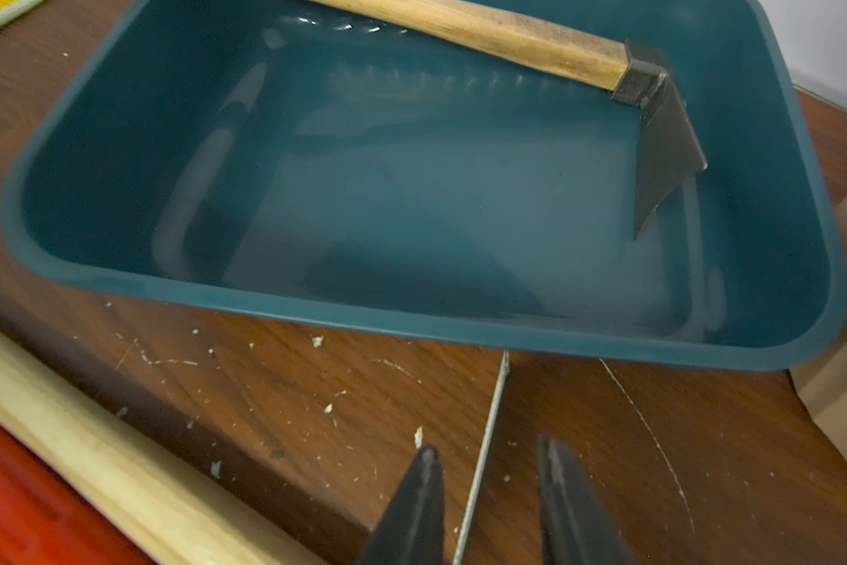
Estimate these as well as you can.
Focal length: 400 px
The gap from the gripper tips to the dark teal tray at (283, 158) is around 24.4 centimetres.
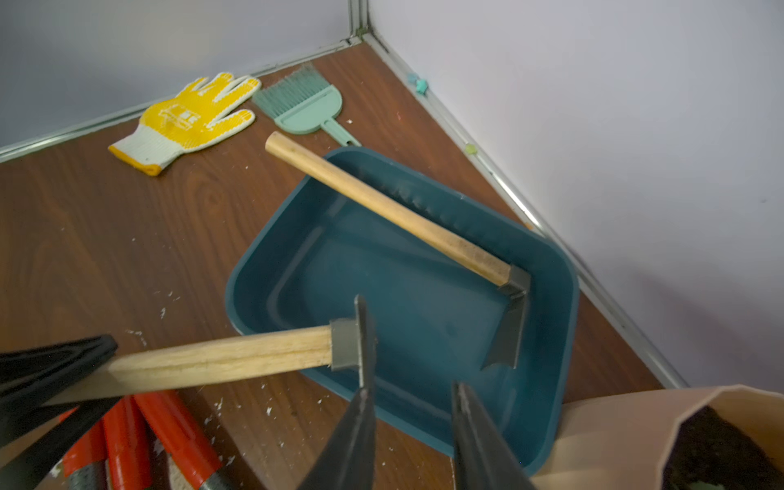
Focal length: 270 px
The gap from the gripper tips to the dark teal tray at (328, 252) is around 31.3 centimetres.
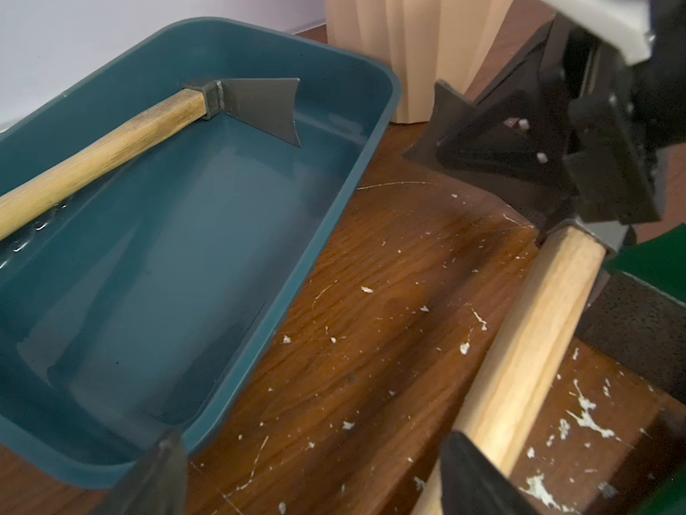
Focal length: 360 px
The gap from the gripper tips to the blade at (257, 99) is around 32.1 centimetres.
